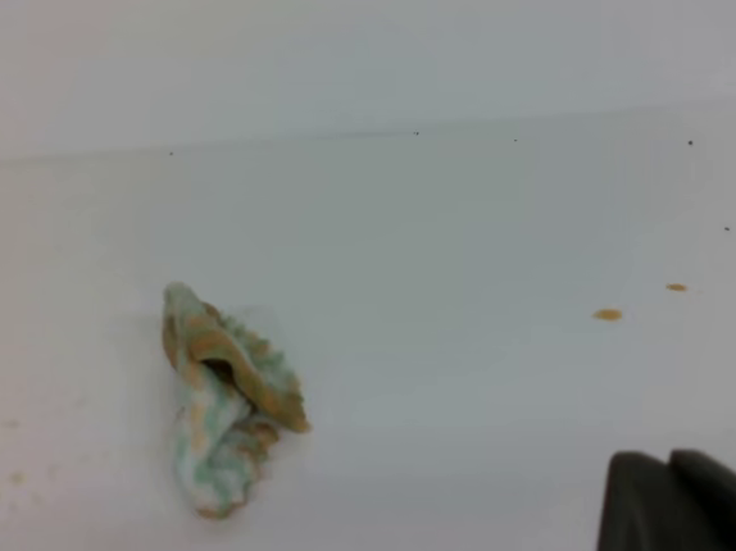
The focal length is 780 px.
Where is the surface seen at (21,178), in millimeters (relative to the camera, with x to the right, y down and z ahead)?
(-241, -67, 541)

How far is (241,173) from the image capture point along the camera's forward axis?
543 mm

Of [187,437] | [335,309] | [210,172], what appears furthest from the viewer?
[210,172]

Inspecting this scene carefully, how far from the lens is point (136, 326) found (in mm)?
412

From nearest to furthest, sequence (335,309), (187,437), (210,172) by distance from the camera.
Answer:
(187,437) → (335,309) → (210,172)

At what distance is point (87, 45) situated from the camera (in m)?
0.540

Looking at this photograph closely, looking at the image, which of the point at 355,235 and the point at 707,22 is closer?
the point at 355,235

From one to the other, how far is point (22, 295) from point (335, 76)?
270 millimetres

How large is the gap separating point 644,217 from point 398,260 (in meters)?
0.161

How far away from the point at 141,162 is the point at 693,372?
0.385 meters

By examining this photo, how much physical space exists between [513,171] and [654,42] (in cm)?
15.6

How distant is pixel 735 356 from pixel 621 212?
13.7 centimetres

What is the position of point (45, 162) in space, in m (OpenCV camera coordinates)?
(-0.232, -0.081, 0.561)

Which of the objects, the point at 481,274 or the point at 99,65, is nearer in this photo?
the point at 481,274

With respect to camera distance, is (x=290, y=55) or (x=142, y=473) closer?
(x=142, y=473)

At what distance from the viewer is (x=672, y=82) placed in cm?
61.2

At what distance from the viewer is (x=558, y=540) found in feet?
1.005

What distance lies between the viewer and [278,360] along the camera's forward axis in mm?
367

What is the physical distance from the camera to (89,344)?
0.400m

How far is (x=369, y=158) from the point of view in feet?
1.835

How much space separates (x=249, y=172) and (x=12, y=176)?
0.165 meters

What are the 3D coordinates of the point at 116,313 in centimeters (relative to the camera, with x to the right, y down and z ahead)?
(-13.7, 2.1, 42.1)

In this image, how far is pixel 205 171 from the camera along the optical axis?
0.546 meters
